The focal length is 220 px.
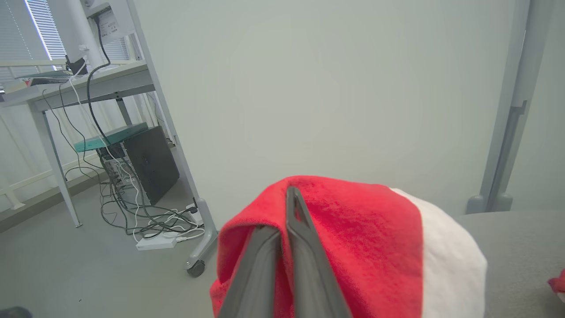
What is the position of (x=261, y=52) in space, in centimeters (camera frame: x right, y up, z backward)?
(-5.8, 34.5, -59.7)

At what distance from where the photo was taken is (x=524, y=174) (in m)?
0.575

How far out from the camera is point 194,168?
82.9 cm

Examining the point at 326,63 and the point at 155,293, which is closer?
the point at 326,63

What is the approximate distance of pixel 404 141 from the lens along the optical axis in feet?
2.012

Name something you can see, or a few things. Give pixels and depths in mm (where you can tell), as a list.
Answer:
- red fabric (362,229)
- power strip (154,242): 1048 mm
- dark computer tower (145,163): 1472 mm

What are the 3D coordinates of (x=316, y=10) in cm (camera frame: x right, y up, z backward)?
(8.3, 41.0, -52.7)

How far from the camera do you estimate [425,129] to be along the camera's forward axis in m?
0.588

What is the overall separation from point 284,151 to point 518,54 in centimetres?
62.9

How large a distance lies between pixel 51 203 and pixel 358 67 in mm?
2511

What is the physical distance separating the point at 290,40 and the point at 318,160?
34.8 centimetres

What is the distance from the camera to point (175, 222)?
1201mm

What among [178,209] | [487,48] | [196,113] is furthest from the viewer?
[178,209]

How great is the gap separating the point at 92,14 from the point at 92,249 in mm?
1102

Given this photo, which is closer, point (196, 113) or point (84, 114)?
point (196, 113)

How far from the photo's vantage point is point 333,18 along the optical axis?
0.526 metres

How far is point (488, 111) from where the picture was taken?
1.755 feet

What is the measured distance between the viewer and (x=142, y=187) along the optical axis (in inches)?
55.77
